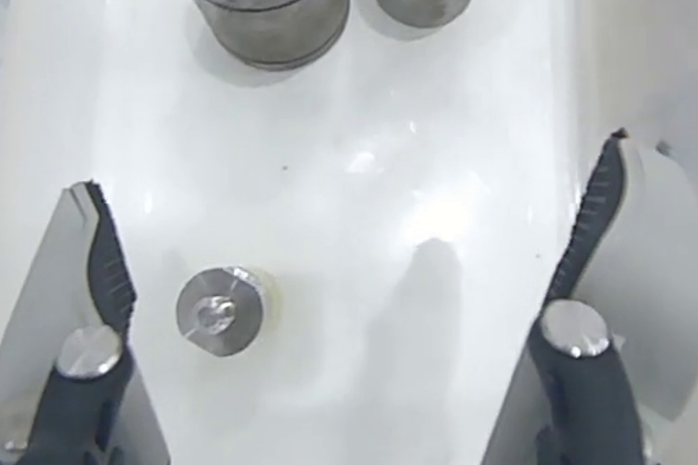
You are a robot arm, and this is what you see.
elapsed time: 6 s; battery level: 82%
Teleop here, how wide is the small silver stud seen at (220, 309) so I can set the jaws (meters)? Return JSON.
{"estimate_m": 0.027}
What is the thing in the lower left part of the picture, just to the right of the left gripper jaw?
a small round silver metal object
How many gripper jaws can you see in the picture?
There are two gripper jaws.
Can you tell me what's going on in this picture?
An open two-jawed gripper is held over a shiny white surface with a small round silver object between its jaws and two grey metallic objects at the top edge.
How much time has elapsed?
6 s
